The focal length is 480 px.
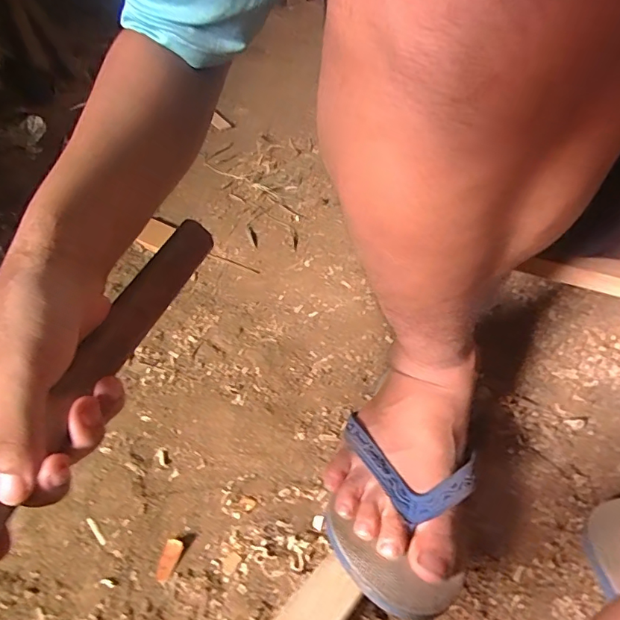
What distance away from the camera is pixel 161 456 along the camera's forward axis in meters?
0.42

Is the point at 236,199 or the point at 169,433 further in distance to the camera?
the point at 236,199

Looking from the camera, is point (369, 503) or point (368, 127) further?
point (369, 503)

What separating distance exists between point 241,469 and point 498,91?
14.37 inches

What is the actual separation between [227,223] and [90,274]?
510 mm

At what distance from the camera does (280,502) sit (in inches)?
15.51

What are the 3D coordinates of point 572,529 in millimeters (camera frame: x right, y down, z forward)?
(207, 177, 405)

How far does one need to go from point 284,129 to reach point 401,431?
2.910 ft

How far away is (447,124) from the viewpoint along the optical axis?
0.479 ft

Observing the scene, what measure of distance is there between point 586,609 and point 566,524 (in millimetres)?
63

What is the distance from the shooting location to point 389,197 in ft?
0.63

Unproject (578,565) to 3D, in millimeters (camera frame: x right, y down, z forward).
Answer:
(201, 195, 383)

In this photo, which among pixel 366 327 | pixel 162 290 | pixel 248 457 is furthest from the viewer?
pixel 366 327

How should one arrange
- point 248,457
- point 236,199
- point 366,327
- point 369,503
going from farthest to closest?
1. point 236,199
2. point 366,327
3. point 248,457
4. point 369,503

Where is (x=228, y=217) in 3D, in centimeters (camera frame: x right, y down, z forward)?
(-13.4, -14.7, 75.6)

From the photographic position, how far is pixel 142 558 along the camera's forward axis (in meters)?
0.36

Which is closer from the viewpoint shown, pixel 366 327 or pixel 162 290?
pixel 162 290

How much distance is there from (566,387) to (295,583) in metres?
0.34

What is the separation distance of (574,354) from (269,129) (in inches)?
31.72

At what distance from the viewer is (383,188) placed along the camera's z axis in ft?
0.63

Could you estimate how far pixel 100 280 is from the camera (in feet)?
0.83

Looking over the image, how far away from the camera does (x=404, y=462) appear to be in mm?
368

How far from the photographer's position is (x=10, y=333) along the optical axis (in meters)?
0.19
